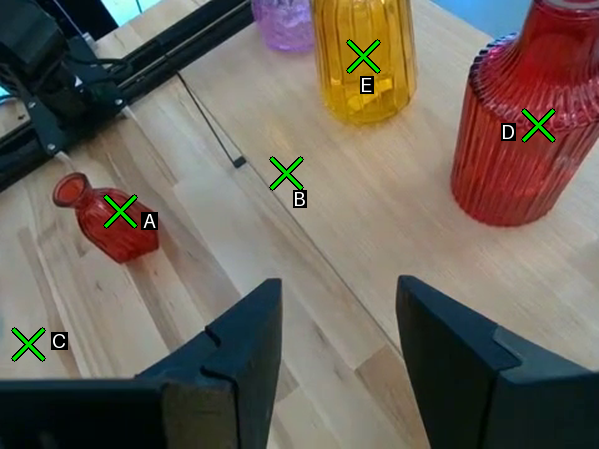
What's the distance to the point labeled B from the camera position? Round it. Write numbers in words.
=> twenty-eight centimetres
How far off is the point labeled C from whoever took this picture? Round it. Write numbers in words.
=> forty-four centimetres
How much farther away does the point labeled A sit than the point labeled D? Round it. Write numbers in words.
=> twenty-five centimetres
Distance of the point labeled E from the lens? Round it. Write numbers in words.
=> twenty-three centimetres
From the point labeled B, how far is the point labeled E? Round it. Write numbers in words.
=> nine centimetres
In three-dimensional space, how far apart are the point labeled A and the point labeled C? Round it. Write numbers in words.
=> eighteen centimetres
